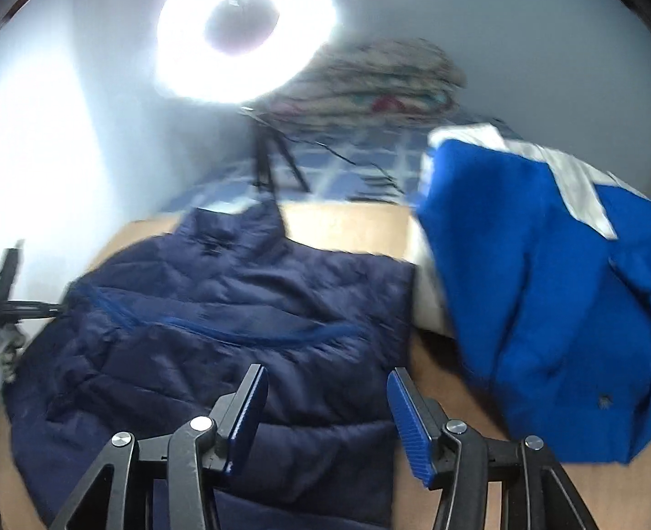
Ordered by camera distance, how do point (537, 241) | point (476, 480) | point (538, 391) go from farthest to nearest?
point (537, 241) → point (538, 391) → point (476, 480)

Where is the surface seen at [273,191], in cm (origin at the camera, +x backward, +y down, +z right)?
(-45.7, -12.5, -8.7)

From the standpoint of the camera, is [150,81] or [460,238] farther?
[150,81]

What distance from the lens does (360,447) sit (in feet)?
0.482

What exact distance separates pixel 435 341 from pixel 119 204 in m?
0.654

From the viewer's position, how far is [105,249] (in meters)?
0.473

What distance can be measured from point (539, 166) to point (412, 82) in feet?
2.212

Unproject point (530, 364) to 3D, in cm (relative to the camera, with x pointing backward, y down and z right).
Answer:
(-11.7, 5.2, 11.4)

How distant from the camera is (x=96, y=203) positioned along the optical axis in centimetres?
44.1

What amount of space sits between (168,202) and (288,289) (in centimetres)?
54.6

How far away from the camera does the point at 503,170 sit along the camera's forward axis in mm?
189

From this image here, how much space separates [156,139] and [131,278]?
0.410 meters

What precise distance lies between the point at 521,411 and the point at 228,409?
0.505 ft

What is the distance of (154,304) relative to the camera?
1.009ft

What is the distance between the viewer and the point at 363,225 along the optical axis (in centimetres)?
34.8

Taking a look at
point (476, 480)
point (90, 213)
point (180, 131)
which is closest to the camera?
point (476, 480)

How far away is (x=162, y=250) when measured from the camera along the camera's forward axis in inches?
16.06

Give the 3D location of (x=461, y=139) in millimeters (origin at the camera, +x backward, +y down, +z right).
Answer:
(-237, -128, 134)

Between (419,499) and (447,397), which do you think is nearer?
(419,499)

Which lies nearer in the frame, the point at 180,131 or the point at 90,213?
the point at 90,213

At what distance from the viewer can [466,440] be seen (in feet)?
0.194

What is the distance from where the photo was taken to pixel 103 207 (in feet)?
1.503

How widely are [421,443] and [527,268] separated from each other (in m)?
0.140
